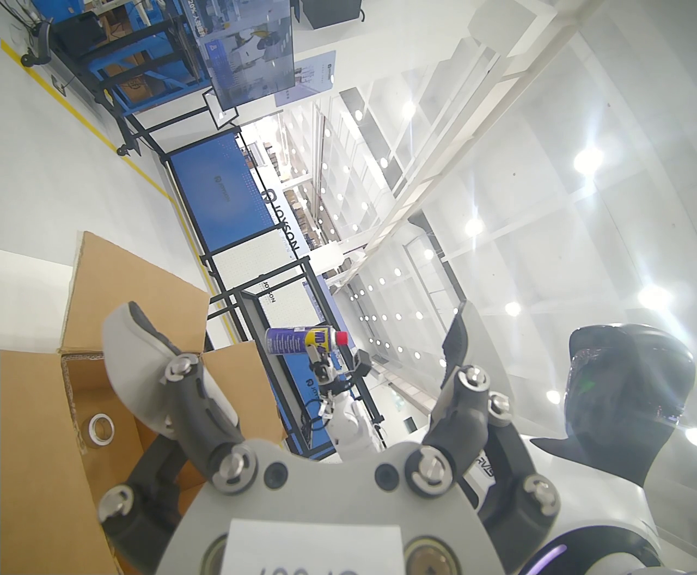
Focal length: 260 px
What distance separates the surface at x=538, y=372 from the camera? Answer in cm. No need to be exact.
It's 428 centimetres away.
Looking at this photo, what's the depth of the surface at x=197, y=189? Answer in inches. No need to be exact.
It's roughly 129 inches from the lens.
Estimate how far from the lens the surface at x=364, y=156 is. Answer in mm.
Roughly 5285 millimetres from the viewpoint.
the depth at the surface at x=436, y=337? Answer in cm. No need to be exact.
584 centimetres.
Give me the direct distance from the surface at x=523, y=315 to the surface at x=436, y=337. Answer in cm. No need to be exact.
Around 183 centimetres, point to point.
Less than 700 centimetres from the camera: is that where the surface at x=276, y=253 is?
Yes.
